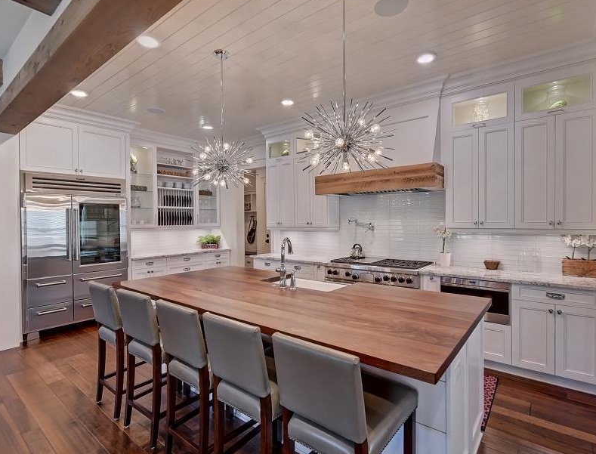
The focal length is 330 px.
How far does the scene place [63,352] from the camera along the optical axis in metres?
3.75

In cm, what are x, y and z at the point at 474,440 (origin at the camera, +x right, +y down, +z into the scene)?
(108, 130, 199)

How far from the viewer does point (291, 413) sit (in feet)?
4.90

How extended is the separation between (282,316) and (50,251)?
149 inches

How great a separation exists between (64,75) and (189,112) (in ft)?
7.24

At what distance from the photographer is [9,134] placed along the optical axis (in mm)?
3770

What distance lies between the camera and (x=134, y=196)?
538 cm

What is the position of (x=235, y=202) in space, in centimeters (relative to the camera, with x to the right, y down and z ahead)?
(-129, -50, 681)

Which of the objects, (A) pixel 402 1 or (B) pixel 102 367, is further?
(B) pixel 102 367

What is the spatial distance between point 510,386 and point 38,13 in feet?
15.6

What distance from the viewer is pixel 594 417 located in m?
2.40

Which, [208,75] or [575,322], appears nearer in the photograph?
[575,322]

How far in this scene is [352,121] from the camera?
231 cm

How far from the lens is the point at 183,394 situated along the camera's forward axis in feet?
9.30

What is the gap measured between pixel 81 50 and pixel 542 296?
153 inches

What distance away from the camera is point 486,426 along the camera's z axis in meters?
2.32

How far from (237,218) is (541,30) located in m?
5.51

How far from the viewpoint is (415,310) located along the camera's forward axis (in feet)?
6.41

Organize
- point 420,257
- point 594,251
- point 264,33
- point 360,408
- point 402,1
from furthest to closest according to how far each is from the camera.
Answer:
point 420,257
point 594,251
point 264,33
point 402,1
point 360,408

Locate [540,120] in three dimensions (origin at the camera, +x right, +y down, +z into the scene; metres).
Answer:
(2.24, -0.98, 2.99)

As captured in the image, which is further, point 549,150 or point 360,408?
point 549,150

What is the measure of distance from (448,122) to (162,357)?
355cm

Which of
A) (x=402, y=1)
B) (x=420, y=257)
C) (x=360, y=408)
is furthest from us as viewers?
(x=420, y=257)
